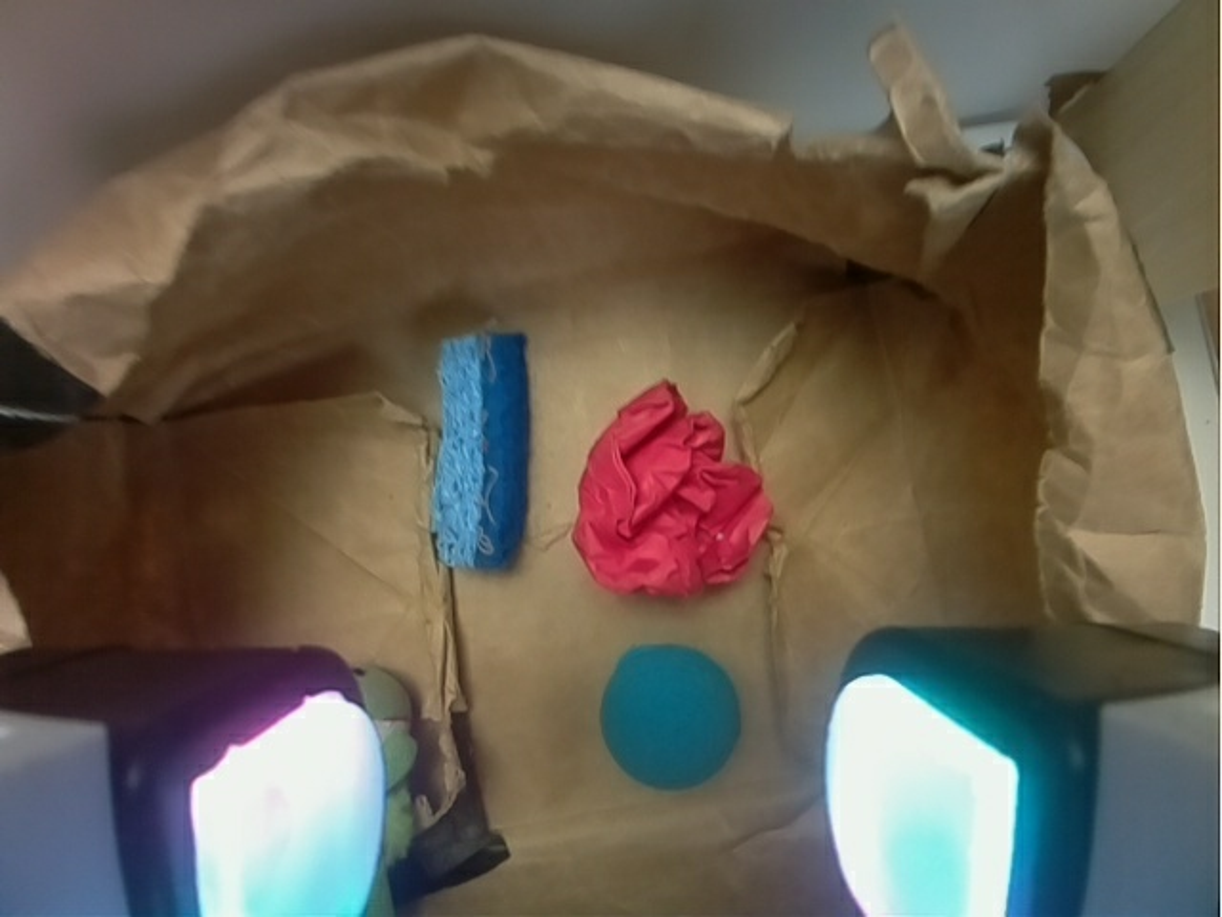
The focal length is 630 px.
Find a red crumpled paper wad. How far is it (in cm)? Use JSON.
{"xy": [673, 495], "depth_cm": 16.7}
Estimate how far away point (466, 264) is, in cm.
19.0
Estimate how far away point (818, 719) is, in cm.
19.4
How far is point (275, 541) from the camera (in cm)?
20.7
